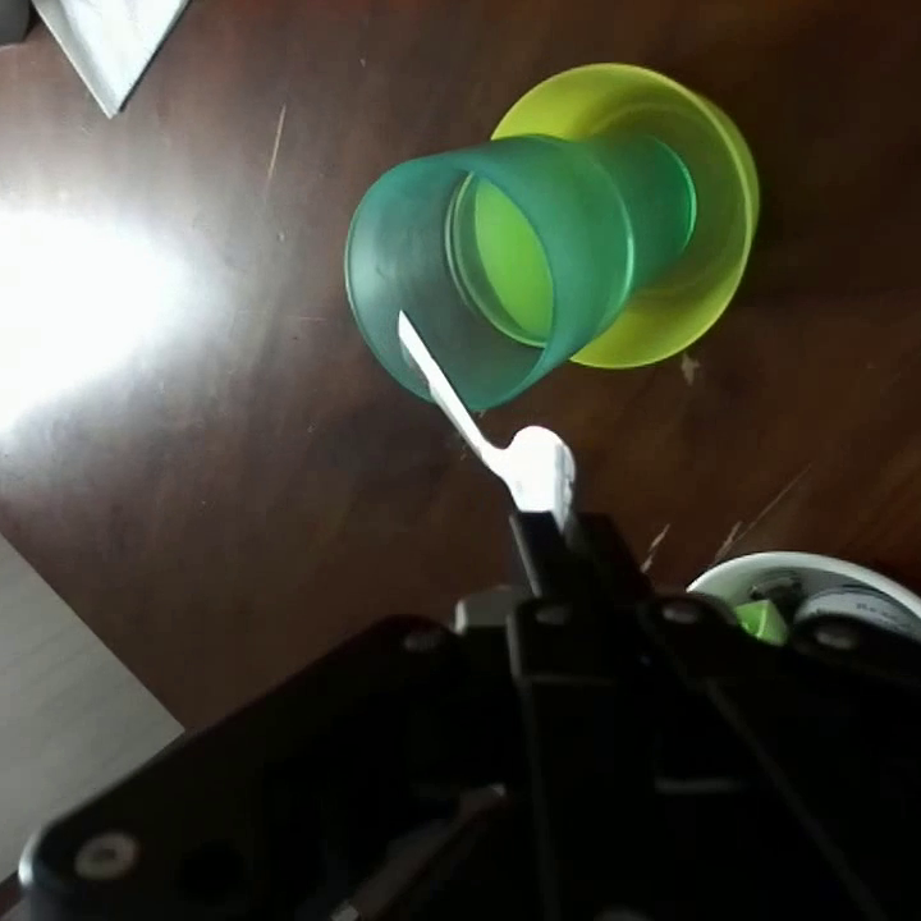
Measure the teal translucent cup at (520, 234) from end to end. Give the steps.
Physical size ~ 13.7 cm
Opposite edges: (367, 343), (654, 139)
Size in pixels = sqrt((654 - 367)**2 + (343 - 139)**2) = 352 px
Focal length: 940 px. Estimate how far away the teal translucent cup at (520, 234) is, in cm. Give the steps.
Depth = focal length * physical size / size in pixels = 940 * 13.7 / 352 = 36.6 cm
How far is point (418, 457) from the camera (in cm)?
56.9
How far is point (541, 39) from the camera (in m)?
0.414
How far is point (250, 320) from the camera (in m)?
0.608
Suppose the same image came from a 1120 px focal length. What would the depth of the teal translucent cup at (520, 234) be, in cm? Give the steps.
Depth = focal length * physical size / size in pixels = 1120 * 13.7 / 352 = 43.6 cm
